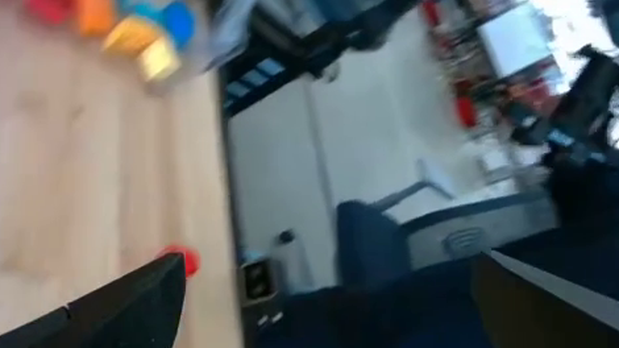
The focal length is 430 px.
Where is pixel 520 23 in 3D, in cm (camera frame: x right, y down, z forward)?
(214.8, -153.1, 446.8)

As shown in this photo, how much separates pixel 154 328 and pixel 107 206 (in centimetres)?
31.8

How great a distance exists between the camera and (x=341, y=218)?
146.9 centimetres

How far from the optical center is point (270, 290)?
1.421ft

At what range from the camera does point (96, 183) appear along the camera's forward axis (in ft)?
1.207

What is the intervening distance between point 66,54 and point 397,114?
3850 mm

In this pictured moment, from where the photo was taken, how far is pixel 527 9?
4.420m

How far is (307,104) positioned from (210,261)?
2317 millimetres

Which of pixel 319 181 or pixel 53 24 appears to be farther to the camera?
pixel 319 181

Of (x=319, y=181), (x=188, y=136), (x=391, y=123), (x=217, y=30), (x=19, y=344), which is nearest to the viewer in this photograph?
(x=19, y=344)

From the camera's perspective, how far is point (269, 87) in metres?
0.817

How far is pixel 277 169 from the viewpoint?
2152mm

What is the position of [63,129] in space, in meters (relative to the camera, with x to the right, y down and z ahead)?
(-0.212, -0.038, 0.362)

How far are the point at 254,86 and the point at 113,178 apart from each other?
459 millimetres

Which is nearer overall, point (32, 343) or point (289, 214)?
point (32, 343)

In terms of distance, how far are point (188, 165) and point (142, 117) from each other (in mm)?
70

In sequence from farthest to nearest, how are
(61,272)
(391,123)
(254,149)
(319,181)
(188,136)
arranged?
1. (391,123)
2. (319,181)
3. (254,149)
4. (188,136)
5. (61,272)

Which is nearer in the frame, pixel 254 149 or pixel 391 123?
pixel 254 149

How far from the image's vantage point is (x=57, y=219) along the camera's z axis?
0.327 metres

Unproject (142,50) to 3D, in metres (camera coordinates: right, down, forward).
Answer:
(-0.181, -0.133, 0.461)

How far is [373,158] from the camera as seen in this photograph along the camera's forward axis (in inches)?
126.97

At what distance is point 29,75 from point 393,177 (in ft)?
10.450

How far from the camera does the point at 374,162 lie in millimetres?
3226
